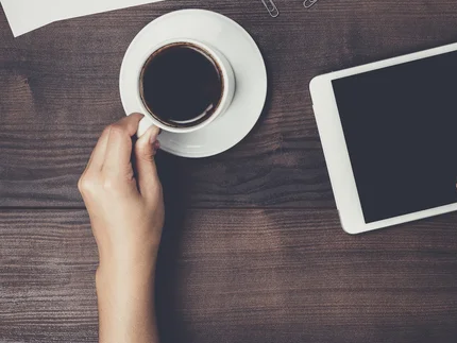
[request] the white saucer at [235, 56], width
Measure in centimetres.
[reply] 12.1 centimetres
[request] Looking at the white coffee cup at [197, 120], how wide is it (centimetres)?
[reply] 7.4 centimetres
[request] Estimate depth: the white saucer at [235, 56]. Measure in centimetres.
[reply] 76.2 centimetres
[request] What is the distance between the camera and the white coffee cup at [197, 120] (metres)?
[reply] 0.733 metres
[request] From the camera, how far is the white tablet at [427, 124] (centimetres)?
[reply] 77.4 centimetres
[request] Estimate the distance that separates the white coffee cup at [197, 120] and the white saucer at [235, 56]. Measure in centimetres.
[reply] 6.6 centimetres
